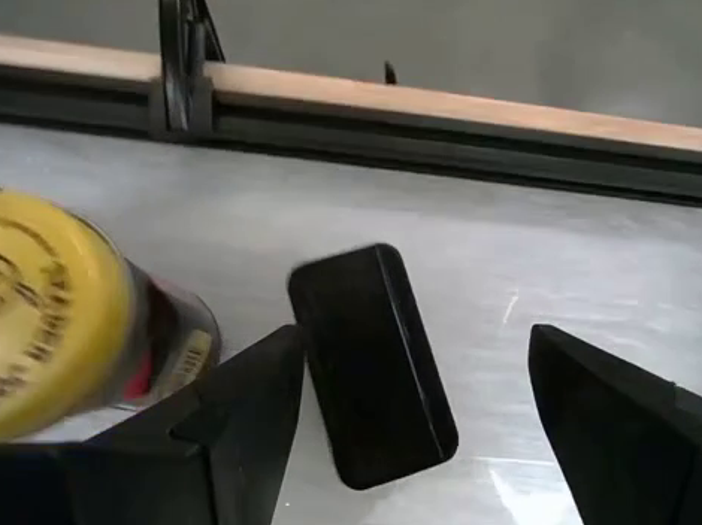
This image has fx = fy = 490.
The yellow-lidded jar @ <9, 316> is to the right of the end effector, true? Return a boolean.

false

